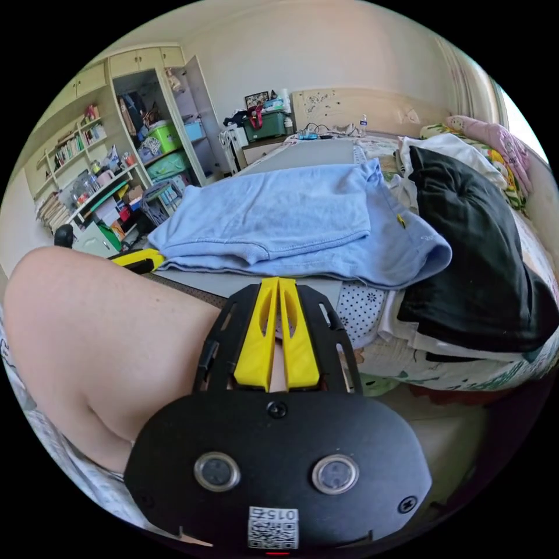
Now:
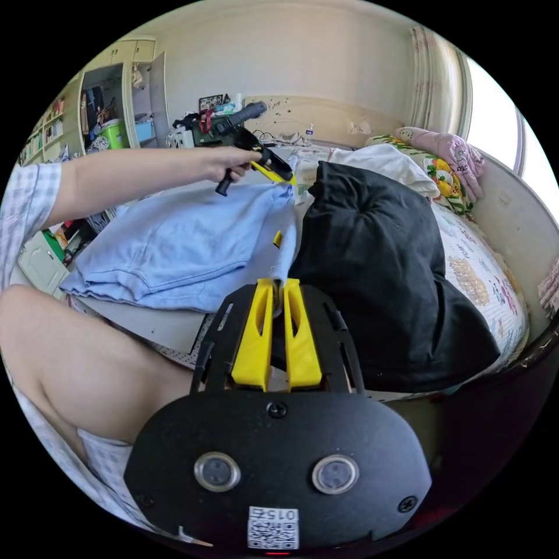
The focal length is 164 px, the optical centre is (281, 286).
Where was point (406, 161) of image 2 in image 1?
[473, 151]
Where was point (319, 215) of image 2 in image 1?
[431, 194]
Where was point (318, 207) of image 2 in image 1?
[424, 188]
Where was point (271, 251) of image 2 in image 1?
[389, 224]
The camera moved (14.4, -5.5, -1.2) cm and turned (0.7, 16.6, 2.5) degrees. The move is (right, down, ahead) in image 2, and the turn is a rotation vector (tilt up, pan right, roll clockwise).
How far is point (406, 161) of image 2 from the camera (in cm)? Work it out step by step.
In image 1: (473, 151)
Lens distortion: too large to triangulate
Depth ≈ 39.9 cm
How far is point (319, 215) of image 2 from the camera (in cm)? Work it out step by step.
In image 1: (431, 194)
Lens distortion: too large to triangulate
Depth ≈ 30.2 cm
